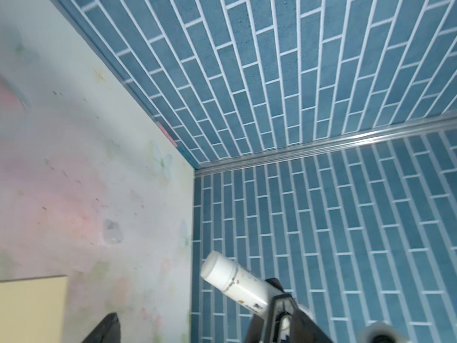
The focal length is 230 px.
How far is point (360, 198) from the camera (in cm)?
67.0
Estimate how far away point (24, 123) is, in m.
0.311
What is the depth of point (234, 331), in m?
0.678
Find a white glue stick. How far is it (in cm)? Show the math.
Location: (245, 288)
Endpoints: (204, 261), (269, 303)
Size in pixels = √((269 - 204)² + (303 - 261)²) = 77 px
Real size ≈ 5.8 cm
Distance from the camera = focal length × real size / size in pixels = 230 × 5.8 / 77 = 17.3 cm
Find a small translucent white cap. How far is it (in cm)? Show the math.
Location: (220, 268)
Endpoints: (204, 262), (232, 279)
Size in pixels = √((232 - 204)² + (279 - 262)²) = 33 px
Real size ≈ 2.4 cm
Distance from the camera = focal length × real size / size in pixels = 230 × 2.4 / 33 = 16.7 cm
